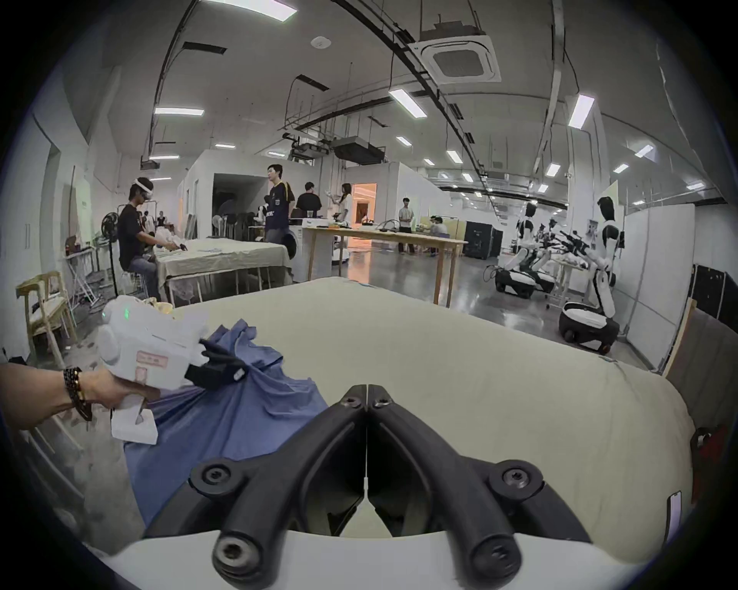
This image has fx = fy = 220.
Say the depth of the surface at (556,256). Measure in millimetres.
3138 mm.

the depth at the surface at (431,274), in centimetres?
420.8 cm.

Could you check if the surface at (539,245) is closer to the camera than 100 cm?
Nope.

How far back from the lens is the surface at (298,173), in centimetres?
680.8 cm.

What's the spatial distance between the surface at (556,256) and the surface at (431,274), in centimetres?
263.4 cm.

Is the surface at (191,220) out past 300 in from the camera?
Nope.

